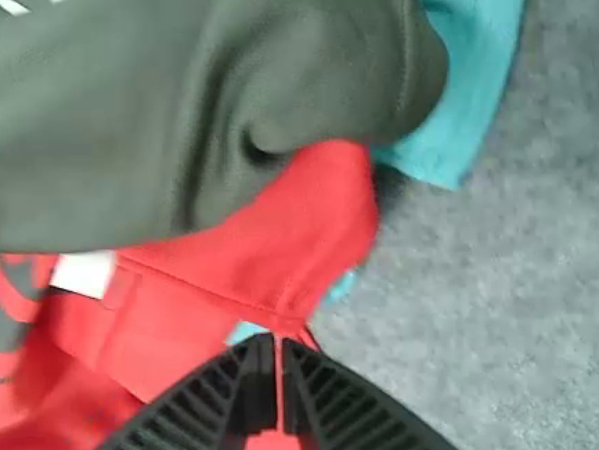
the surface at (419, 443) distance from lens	10 centimeters.
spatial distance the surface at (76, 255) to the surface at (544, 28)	19 centimeters.
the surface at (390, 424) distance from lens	10 centimeters.
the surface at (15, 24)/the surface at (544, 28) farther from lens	The surface at (544, 28).
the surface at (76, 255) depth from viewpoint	19 centimeters.
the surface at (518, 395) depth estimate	25 centimeters.
